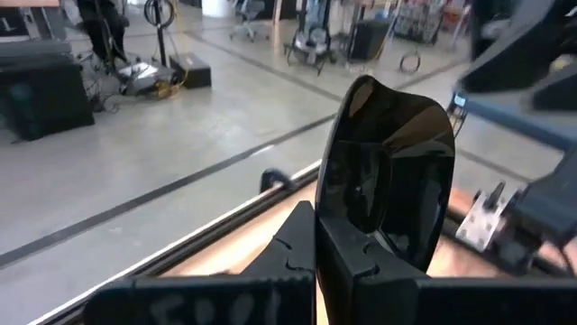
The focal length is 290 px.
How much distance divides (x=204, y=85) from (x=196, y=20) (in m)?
2.764

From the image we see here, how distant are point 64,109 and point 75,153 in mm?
405

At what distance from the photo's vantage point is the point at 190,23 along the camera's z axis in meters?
5.155

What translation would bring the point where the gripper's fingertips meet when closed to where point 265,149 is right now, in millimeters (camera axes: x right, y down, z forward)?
(-218, -148, 2274)

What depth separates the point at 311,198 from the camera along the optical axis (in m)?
0.594

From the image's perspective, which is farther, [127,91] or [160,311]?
[127,91]

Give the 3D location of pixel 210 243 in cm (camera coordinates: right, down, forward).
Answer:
(-13.2, 12.8, 47.7)

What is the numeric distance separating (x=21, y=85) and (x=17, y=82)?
0.073 ft

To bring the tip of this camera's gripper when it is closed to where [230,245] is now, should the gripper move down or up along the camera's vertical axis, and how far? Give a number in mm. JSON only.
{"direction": "down", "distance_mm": 112}

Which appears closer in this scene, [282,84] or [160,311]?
[160,311]

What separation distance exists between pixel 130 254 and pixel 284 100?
7.338 ft

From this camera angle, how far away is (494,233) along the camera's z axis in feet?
1.682

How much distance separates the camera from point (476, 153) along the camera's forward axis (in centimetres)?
269.5

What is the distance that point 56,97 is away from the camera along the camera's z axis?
6.917 ft

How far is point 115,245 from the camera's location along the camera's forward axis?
1.477 m

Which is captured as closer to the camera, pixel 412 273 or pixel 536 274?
pixel 412 273

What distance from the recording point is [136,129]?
7.937 ft

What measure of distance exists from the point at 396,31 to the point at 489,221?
5.437 meters

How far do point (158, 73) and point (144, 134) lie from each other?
100.9 centimetres

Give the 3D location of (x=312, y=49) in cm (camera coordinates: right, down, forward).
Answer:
(31.0, -168.5, 423.5)

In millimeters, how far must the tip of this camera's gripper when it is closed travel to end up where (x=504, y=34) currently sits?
160

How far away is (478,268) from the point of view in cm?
49.1

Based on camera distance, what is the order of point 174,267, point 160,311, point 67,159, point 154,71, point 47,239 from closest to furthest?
point 160,311 → point 174,267 → point 47,239 → point 67,159 → point 154,71

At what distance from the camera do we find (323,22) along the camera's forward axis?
4.269 meters

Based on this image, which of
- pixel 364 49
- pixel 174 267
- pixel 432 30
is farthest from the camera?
pixel 432 30

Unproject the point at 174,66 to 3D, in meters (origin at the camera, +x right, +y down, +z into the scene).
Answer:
(-1.297, -1.099, 3.231)

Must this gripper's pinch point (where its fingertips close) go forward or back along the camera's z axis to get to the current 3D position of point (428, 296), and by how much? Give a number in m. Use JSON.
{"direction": "back", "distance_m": 0.073}
